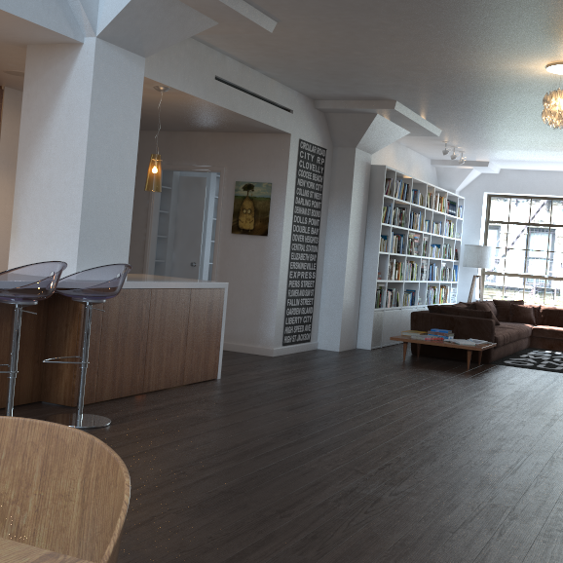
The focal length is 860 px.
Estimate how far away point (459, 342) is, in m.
10.230
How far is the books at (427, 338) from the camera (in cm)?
1041.7
